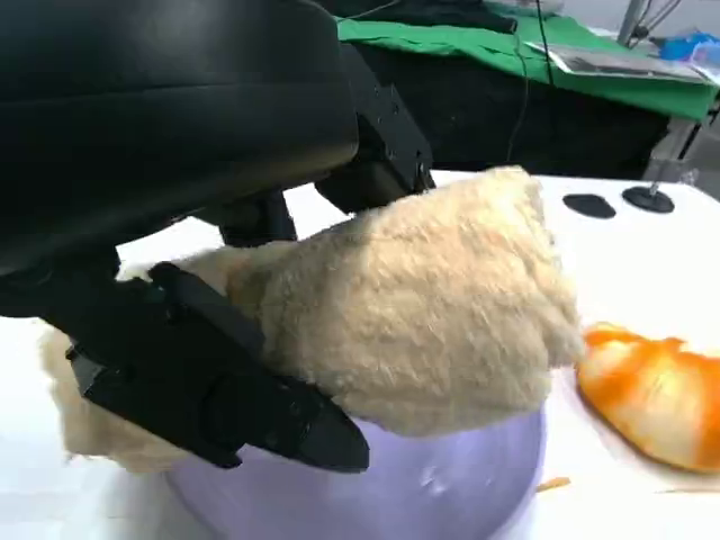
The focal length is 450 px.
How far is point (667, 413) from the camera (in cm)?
22.1
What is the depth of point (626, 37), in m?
1.198
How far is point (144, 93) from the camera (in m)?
0.056
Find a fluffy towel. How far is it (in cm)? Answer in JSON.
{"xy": [403, 348], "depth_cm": 10.1}
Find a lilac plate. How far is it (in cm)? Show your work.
Position in the image: (464, 486)
Edge pixels: (180, 495), (538, 474)
Size in pixels = sqrt((538 - 180)**2 + (495 - 474)**2) = 359 px
True size ~ 15.2 cm
Distance = focal length * true size / size in pixels = 450 * 15.2 / 359 = 19.1 cm
